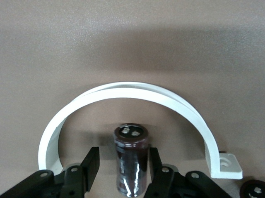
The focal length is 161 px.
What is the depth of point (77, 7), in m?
0.12
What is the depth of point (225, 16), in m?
0.12
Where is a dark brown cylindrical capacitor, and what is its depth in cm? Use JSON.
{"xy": [131, 161], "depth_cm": 13.5}
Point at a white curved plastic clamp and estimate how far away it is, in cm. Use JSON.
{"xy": [124, 90], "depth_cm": 11.8}
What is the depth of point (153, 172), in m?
0.13
